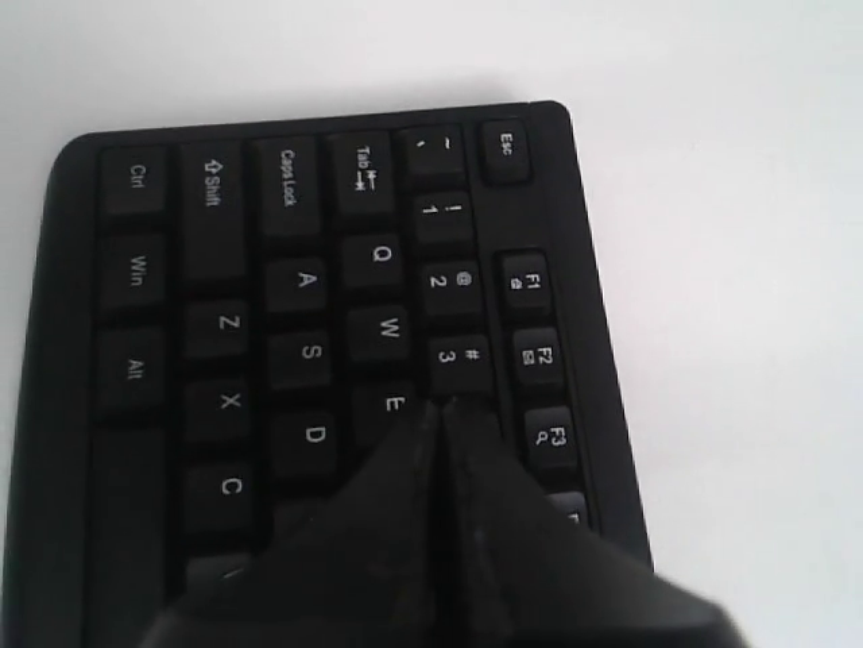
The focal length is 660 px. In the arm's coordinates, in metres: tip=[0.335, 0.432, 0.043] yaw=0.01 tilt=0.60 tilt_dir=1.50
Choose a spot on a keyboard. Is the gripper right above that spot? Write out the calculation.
Keyboard: at (256, 289)
Spot straight below the gripper: (421, 477)
Offset right in the picture ≈ -0.042 m
Offset up in the picture ≈ 0.043 m
Picture right, in the arm's axes = (cos(yaw), sin(yaw)) = (cos(0.01), sin(0.01)) = (1.000, 0.010)
Picture up, in the arm's axes = (-sin(yaw), cos(yaw)) = (-0.010, 1.000)
Move = offset right × picture right + offset up × picture up = -0.042 × (1.000, 0.010) + 0.043 × (-0.010, 1.000) = (-0.042, 0.043) m
Goal = tip + move = (0.335, 0.432) + (-0.042, 0.043) = (0.293, 0.475) m
Length of the move = √((-0.042)² + 0.043²) = 0.060 m
Lined up (within 0.02 m)? 0.060 ≥ 0.02, so no
